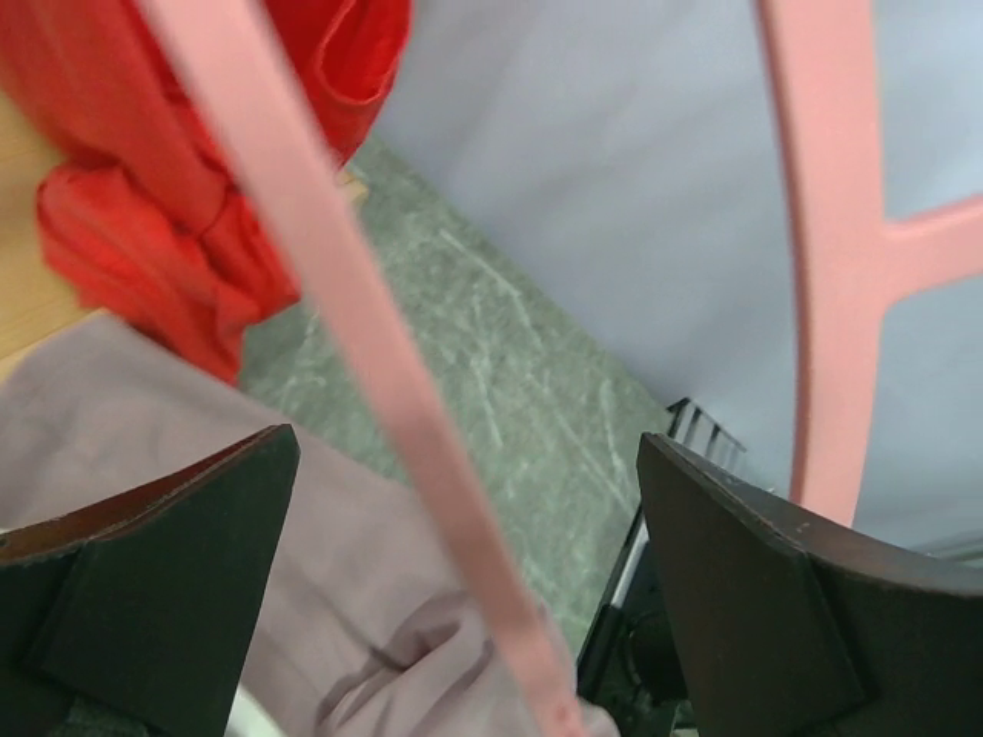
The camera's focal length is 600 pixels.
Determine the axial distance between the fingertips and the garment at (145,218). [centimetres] ~18.0 centimetres.
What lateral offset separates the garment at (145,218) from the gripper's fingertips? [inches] 7.1 inches left.
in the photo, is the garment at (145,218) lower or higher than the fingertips Higher.
